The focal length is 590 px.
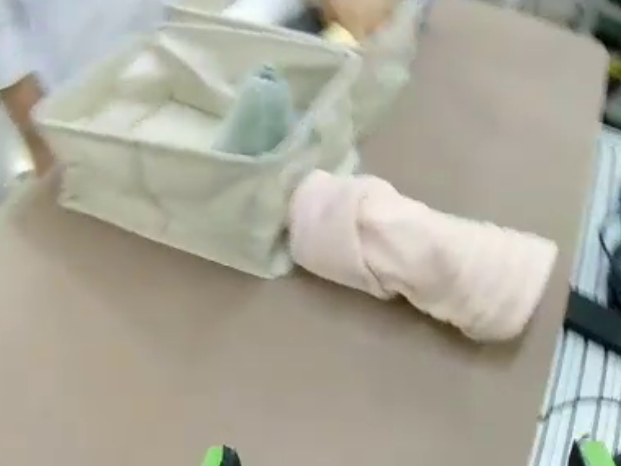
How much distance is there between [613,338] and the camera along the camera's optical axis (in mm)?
678

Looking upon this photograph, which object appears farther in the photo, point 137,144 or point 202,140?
point 202,140

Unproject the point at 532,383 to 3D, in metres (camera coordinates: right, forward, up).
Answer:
(0.195, 0.483, -0.132)

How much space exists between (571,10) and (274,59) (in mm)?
3527

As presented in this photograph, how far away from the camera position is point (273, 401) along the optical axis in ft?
1.54

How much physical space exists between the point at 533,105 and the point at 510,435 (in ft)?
1.73

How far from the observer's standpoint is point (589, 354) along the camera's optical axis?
67.4cm

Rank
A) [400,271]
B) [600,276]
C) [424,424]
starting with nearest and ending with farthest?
[424,424] → [400,271] → [600,276]

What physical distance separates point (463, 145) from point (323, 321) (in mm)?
325

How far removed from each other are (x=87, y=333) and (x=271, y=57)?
0.35 m

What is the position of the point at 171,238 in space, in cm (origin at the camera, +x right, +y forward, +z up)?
(-13.8, 57.7, -0.4)

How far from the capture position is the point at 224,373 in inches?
19.12

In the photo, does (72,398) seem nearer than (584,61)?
Yes

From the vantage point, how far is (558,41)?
968 millimetres

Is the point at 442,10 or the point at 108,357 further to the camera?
the point at 442,10

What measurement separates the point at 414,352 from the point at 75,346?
305mm

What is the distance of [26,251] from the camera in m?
0.57

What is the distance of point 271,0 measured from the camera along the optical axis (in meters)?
0.79

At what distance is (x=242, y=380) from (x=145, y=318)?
0.11 meters

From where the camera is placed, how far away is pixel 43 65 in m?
0.74

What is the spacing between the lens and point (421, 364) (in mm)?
496

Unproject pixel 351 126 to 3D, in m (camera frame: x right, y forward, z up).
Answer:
(0.043, 0.650, 0.119)

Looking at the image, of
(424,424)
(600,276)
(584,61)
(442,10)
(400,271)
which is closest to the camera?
(424,424)
